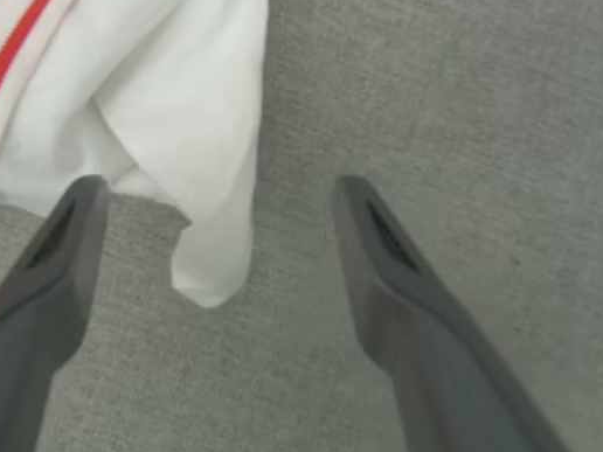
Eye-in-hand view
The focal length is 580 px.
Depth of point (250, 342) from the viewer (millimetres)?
It's 180 mm away.
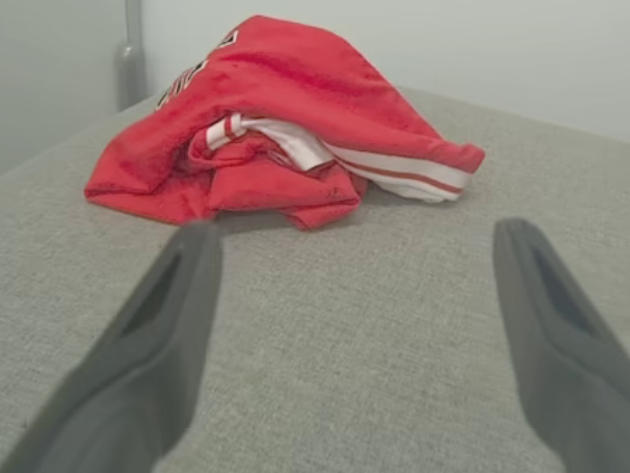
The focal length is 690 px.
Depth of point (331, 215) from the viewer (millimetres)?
It's 356 mm away.
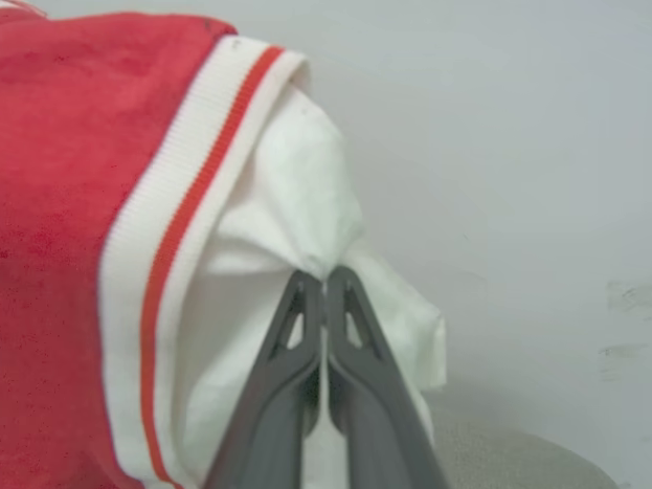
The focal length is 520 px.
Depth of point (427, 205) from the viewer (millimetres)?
It's 593 mm away.
